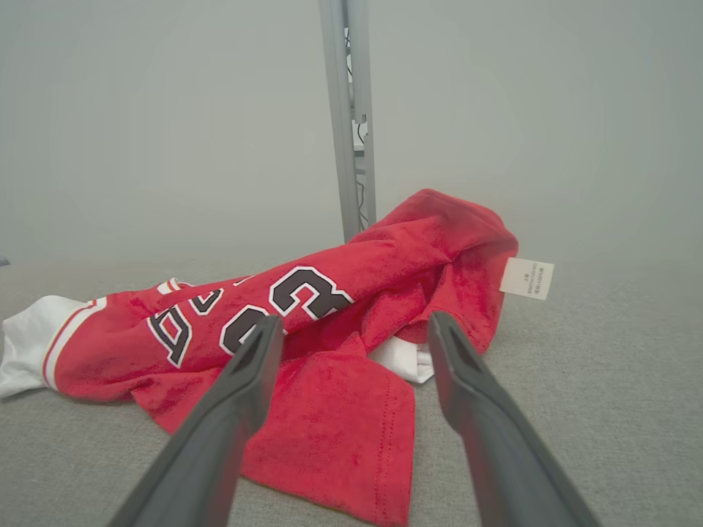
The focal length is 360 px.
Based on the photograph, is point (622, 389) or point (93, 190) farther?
point (93, 190)

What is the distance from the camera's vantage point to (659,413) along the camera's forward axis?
0.694 ft

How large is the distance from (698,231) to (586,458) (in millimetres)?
672

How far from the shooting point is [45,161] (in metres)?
0.785

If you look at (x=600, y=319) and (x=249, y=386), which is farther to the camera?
(x=600, y=319)

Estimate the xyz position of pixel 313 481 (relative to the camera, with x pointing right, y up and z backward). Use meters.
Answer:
(-0.020, -0.114, -0.180)

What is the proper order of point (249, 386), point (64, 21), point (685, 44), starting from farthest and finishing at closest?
point (64, 21) > point (685, 44) > point (249, 386)

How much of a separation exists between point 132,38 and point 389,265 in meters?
0.698

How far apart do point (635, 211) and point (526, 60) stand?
325mm

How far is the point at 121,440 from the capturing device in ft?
0.724

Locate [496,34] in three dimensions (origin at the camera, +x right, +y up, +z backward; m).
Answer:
(0.218, 0.347, -0.567)

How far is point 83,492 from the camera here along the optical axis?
193 millimetres

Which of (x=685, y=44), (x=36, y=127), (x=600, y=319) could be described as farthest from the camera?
(x=36, y=127)

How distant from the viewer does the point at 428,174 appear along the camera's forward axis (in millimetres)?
681

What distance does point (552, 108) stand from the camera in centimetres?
59.4

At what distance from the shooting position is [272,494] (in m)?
0.185

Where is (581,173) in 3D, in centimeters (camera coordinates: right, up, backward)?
(39.3, 15.4, -62.6)

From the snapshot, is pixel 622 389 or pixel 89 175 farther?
pixel 89 175

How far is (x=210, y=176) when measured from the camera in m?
0.745

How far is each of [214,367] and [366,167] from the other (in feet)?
1.767

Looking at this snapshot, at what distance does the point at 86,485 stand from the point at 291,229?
0.610 metres

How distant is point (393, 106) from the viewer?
640 mm

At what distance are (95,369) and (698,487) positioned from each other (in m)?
0.369
